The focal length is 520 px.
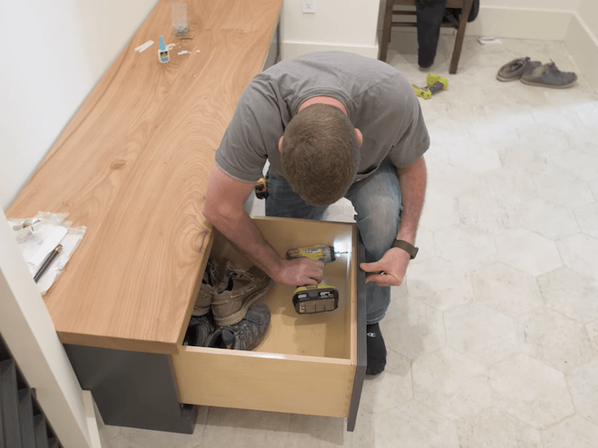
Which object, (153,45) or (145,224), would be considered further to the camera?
(153,45)

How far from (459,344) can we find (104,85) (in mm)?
1390

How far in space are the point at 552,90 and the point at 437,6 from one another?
30.2 inches

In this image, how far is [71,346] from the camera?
3.58 feet

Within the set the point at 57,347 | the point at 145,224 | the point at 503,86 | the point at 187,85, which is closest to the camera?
the point at 57,347

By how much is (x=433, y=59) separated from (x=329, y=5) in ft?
2.15

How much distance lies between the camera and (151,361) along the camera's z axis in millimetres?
1118

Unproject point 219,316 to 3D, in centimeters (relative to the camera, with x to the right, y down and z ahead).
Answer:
(-21, 24, 136)

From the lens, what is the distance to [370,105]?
121 cm

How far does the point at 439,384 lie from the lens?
1476 mm

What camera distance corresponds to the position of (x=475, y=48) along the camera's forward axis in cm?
308

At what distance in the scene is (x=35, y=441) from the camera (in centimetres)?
104

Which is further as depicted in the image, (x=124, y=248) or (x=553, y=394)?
(x=553, y=394)

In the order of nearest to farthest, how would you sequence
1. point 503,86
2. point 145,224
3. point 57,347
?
point 57,347 < point 145,224 < point 503,86

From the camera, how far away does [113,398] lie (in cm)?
125

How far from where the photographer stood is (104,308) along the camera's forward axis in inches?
42.7

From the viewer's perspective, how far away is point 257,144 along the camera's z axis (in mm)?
1158

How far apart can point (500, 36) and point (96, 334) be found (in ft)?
9.94

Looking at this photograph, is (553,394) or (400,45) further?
(400,45)

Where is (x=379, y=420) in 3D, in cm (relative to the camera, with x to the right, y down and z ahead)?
(22, 53, 140)

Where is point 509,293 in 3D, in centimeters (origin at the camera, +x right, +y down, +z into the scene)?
(70, 23, 172)

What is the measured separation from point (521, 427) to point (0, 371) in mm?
1251

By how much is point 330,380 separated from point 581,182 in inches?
62.5
